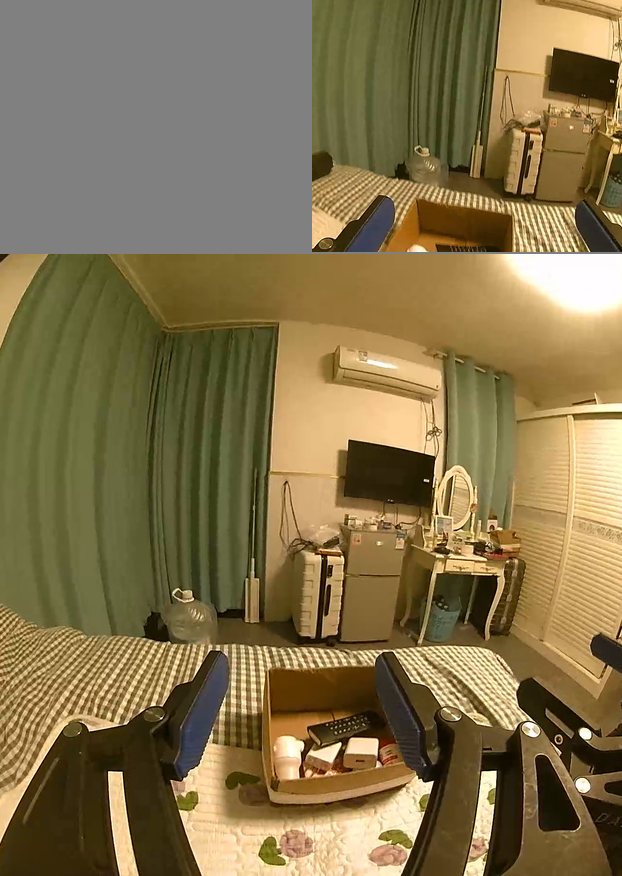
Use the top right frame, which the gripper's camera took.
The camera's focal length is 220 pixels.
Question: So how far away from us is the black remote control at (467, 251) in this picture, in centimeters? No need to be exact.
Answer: 39 cm from the camera.

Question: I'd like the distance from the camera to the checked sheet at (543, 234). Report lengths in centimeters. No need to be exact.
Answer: The checked sheet at (543, 234) sits about 48 cm away.

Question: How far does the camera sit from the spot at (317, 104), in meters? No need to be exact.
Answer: The camera is 1.09 m from the spot at (317, 104).

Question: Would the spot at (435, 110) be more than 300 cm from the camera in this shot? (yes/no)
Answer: no

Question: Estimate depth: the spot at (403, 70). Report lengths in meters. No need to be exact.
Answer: I'd estimate 2.14 m.

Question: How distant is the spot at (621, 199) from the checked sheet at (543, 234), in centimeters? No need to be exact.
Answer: roughly 174 cm

